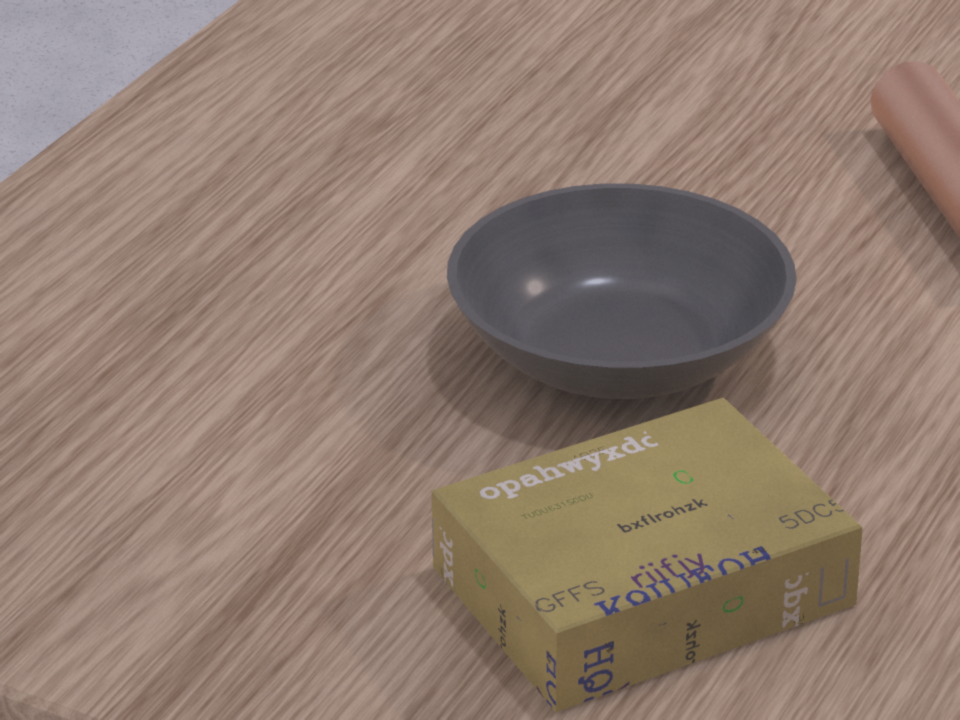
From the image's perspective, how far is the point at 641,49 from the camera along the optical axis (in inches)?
41.03

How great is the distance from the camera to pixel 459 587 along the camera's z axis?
2.525 ft

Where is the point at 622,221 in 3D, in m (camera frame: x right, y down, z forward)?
(0.045, -0.044, 0.900)

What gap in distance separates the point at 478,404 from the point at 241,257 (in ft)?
0.377

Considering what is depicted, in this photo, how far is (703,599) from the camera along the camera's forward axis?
73.8cm

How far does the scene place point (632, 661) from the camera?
2.417 ft

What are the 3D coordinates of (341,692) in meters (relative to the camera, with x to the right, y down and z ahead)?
(-0.036, 0.087, 0.741)

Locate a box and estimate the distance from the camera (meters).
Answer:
[643,551], 0.745 meters

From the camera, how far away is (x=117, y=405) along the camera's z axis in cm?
85.2

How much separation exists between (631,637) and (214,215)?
0.904ft

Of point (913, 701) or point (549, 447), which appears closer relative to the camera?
point (913, 701)

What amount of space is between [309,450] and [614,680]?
0.139 meters

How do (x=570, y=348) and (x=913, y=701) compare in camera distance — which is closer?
(x=913, y=701)

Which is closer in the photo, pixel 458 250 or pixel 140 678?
pixel 140 678

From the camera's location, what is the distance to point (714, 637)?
29.42 inches

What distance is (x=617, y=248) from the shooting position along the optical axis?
2.952 feet

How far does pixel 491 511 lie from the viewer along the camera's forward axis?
2.493 feet

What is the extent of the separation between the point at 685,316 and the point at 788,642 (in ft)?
0.511
